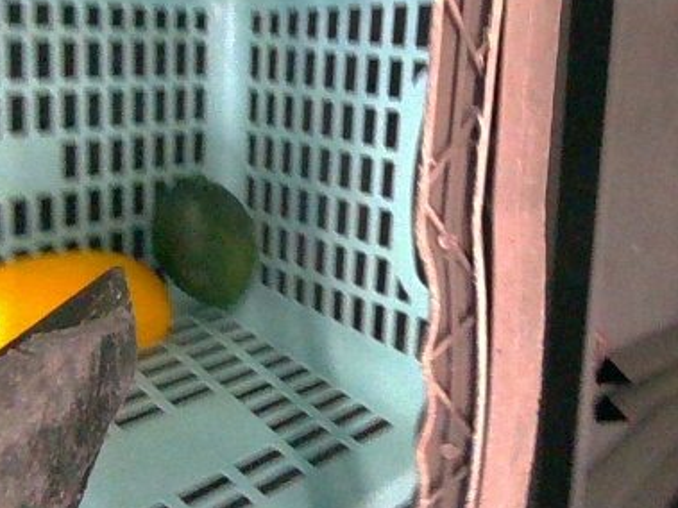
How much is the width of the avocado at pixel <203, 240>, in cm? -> 6.0 cm
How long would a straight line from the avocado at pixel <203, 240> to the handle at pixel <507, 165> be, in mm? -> 291 mm
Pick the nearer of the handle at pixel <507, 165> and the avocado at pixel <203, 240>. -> The handle
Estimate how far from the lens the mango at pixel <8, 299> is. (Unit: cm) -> 34.5 cm
